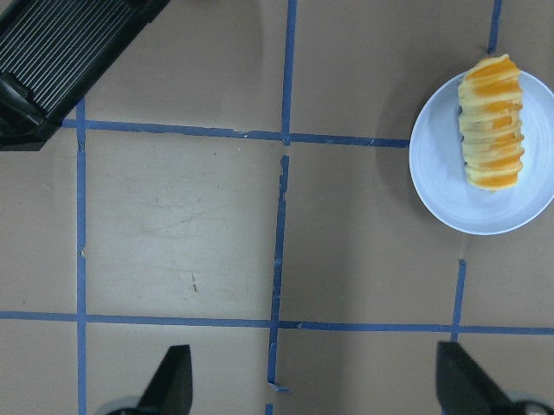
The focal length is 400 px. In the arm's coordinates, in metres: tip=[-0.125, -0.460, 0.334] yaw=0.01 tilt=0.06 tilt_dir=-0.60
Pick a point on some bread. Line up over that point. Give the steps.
Bread: pixel (491, 120)
Where the gripper would land: (275, 216)
Gap right in the picture: about 0.236 m
Gap up in the picture: about 0.112 m
Picture right, in the arm's axes = (cos(yaw), sin(yaw)) = (cos(0.01), sin(0.01)) = (1.000, 0.010)
Picture up, in the arm's axes = (-sin(yaw), cos(yaw)) = (-0.010, 1.000)
Move = gap right * picture right + gap up * picture up = 0.236 * (1.000, 0.010) + 0.112 * (-0.010, 1.000) = (0.235, 0.114) m
Goal = tip + move = (-0.125, -0.460) + (0.235, 0.114) = (0.110, -0.346) m
Length of the move = sqrt(0.235^2 + 0.114^2) = 0.261 m
Lined up before the move (within 0.02 m)? 0.261 >= 0.02, so no
